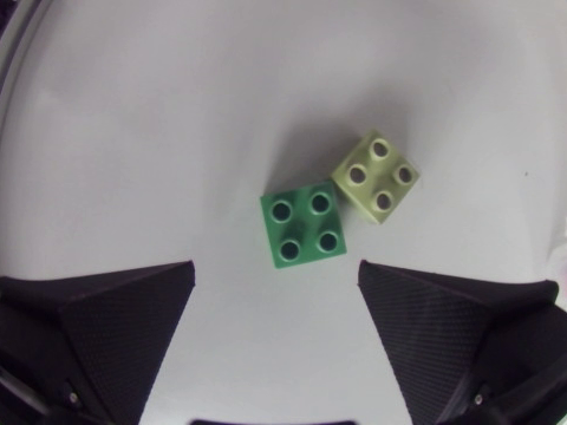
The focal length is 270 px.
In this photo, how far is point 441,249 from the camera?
0.132 metres

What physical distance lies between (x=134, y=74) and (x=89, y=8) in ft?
0.349

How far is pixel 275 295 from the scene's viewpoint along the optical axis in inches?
5.12

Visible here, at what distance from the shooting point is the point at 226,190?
129mm

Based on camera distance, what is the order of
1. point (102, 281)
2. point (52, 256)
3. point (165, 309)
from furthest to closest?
1. point (52, 256)
2. point (165, 309)
3. point (102, 281)

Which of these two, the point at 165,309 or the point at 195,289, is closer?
the point at 165,309

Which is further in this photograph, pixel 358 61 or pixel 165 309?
pixel 358 61

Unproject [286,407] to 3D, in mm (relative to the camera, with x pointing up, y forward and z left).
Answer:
(-118, 131, -2)

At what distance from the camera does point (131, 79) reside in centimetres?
12.7

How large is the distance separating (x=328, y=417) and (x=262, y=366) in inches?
2.36

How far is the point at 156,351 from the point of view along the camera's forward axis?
3.10 inches

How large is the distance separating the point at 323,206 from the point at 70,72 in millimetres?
193

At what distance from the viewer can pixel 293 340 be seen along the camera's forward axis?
0.130m

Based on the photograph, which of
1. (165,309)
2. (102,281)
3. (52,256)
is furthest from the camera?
(52,256)

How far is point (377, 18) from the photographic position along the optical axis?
131 mm

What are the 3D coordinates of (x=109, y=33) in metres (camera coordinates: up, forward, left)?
(0.123, 0.126, 0.121)

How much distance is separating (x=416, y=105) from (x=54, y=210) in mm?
231

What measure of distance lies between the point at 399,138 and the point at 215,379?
0.555 ft

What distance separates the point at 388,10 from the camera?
0.429 ft

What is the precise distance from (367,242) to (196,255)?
8.6cm

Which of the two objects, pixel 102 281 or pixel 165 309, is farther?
pixel 165 309

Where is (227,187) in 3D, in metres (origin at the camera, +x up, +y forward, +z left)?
(0.012, 0.129, 0.027)

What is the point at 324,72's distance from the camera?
0.426 ft
